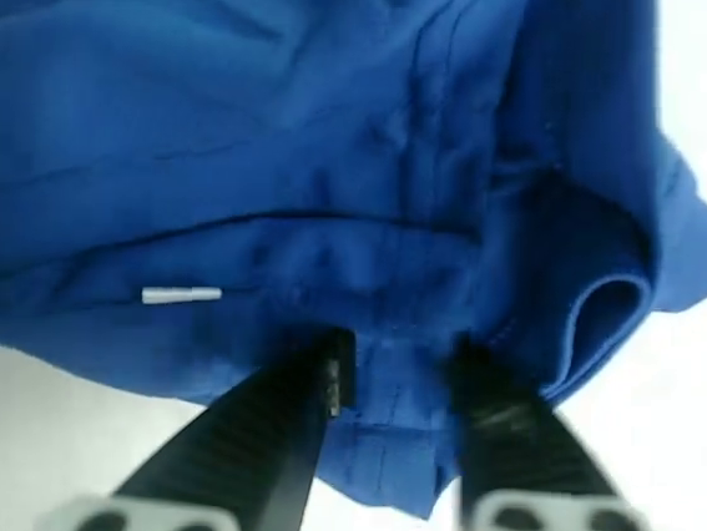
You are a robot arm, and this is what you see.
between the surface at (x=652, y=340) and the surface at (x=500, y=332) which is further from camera the surface at (x=652, y=340)
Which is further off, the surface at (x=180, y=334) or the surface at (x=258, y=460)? the surface at (x=180, y=334)
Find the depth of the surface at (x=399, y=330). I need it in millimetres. 134 mm
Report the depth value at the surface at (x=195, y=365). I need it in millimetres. 137 mm
